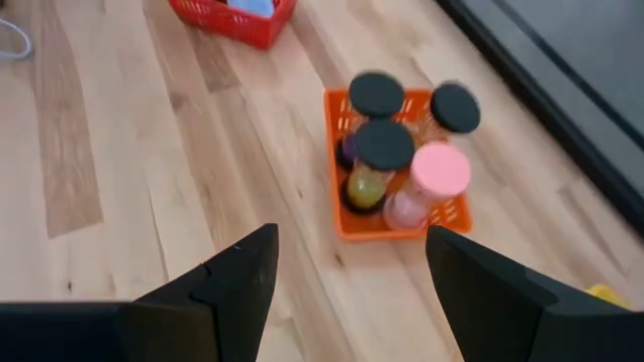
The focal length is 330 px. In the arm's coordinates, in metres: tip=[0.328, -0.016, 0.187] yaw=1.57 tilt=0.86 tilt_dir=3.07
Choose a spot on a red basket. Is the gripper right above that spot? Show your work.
Red basket: at (236, 18)
Where the gripper would land: (316, 313)
Error right in the image ≈ -0.099 m
Error up in the image ≈ 0.316 m
Image right, in the arm's axes = (cos(yaw), sin(yaw)) = (cos(1.57), sin(1.57)) = (0.001, 1.000)
Image up, in the arm's axes = (-sin(yaw), cos(yaw)) = (-1.000, 0.001)
Move = error right × image right + error up × image up = -0.099 × (0.001, 1.000) + 0.316 × (-1.000, 0.001) = (-0.316, -0.099) m
Goal = tip + move = (0.328, -0.016) + (-0.316, -0.099) = (0.012, -0.115) m
Distance to move = √((-0.316)² + (-0.099)²) = 0.331 m
Lined up (within 0.02 m)? 0.331 ≥ 0.02, so no
